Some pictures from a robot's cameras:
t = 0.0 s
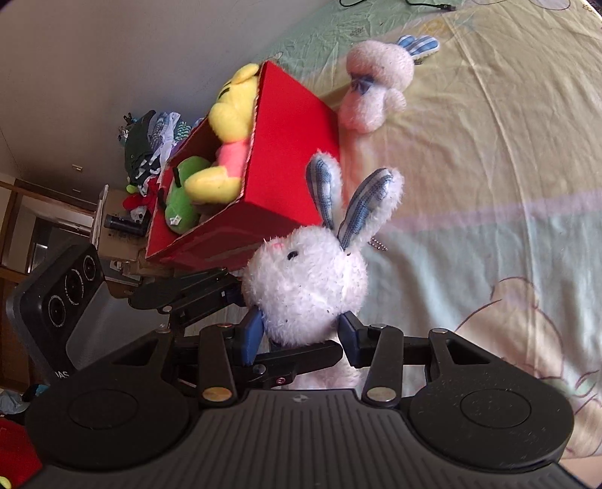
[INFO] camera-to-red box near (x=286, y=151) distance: 26 centimetres
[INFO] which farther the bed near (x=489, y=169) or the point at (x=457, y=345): the bed near (x=489, y=169)
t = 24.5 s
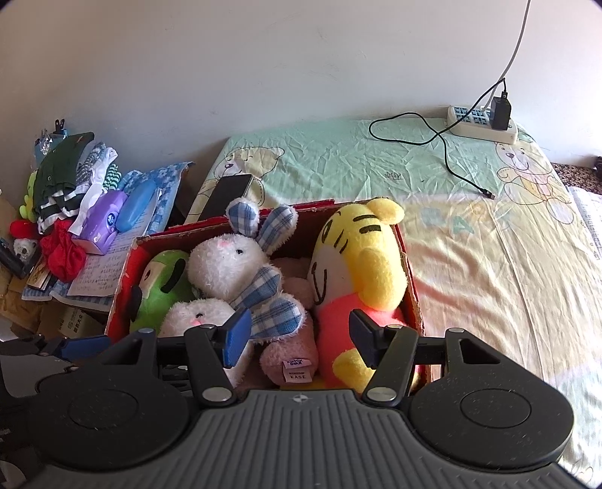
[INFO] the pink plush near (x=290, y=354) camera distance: 19 centimetres
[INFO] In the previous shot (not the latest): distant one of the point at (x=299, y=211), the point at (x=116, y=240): the point at (x=116, y=240)
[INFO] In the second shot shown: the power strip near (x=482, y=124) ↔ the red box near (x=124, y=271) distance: 68 centimetres
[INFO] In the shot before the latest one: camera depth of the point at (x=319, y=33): 46 centimetres
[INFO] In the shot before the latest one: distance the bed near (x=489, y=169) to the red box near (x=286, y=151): 19 centimetres
